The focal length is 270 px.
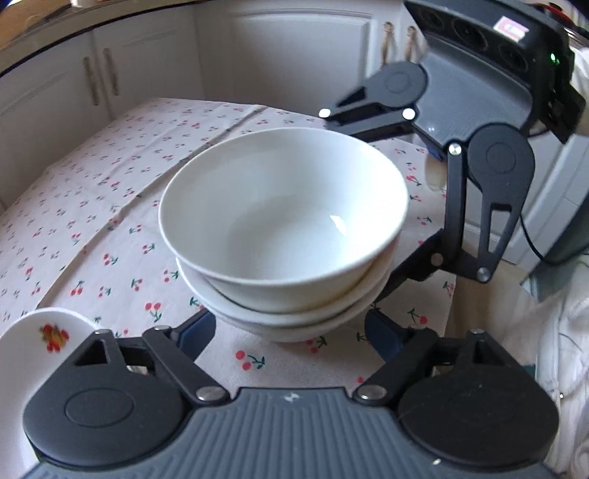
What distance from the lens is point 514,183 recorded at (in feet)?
0.34

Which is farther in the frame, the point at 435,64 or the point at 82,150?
the point at 82,150

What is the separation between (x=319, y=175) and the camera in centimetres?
15.3

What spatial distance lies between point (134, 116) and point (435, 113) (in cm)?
49.9

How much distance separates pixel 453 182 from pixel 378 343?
9.2 cm

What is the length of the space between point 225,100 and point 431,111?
87.5 cm

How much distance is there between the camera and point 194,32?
0.64m

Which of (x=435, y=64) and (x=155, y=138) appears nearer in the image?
(x=435, y=64)

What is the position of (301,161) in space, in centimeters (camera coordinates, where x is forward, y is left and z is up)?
(15.2, -0.5, 4.8)

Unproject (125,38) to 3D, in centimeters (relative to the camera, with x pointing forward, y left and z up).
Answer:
(45.7, 43.5, 54.3)

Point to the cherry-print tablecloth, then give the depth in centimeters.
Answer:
(92, 221), 23.5 centimeters

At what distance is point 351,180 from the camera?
14.5cm

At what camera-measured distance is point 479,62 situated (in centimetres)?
10.1

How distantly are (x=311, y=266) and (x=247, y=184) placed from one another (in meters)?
0.06

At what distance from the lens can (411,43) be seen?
1.463 feet

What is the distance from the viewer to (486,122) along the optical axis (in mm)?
112

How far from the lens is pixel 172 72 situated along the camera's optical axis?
2.177ft

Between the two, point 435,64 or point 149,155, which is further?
point 149,155
